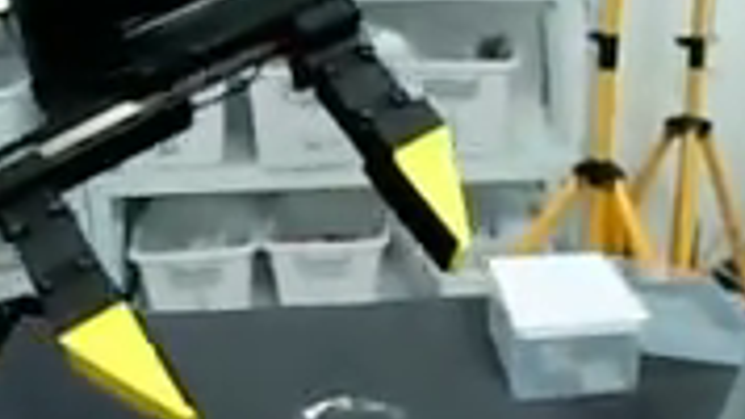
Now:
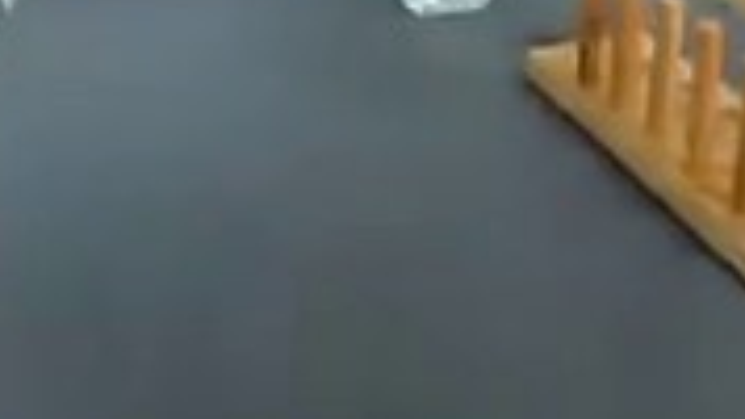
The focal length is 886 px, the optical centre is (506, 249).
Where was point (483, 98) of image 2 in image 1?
out of view
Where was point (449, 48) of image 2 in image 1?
out of view
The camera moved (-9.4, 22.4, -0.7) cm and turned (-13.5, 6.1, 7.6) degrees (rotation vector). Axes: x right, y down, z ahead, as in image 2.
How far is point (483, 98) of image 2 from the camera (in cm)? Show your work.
Same point in image 1: out of view, so can't triangulate
Depth by eye ≈ 42.7 cm
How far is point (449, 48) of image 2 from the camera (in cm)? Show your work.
Same point in image 1: out of view, so can't triangulate
Depth by eye ≈ 48.1 cm
